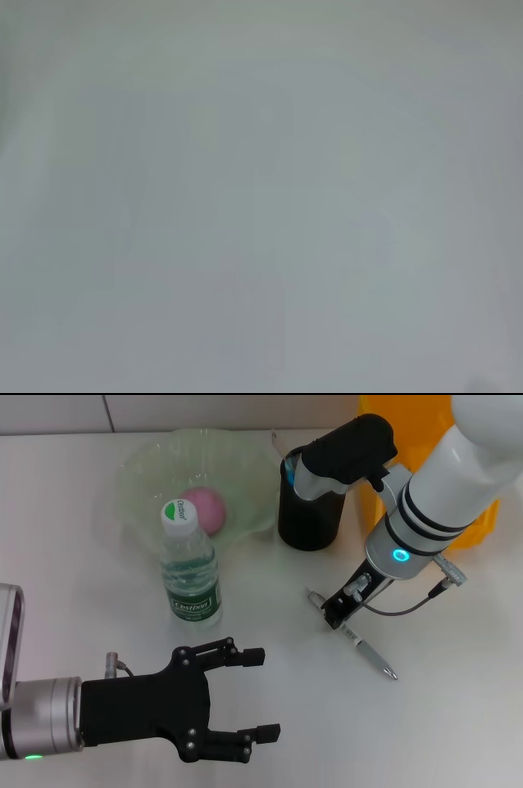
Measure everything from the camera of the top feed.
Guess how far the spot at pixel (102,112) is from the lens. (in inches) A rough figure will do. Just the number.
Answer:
8
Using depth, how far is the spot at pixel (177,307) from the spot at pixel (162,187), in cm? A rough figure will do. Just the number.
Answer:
2
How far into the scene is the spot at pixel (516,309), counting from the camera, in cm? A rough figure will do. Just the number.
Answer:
20
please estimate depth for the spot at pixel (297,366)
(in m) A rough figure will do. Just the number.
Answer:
0.20
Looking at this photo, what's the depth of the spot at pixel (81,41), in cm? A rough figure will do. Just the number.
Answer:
22
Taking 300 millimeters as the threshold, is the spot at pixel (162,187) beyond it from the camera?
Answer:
no
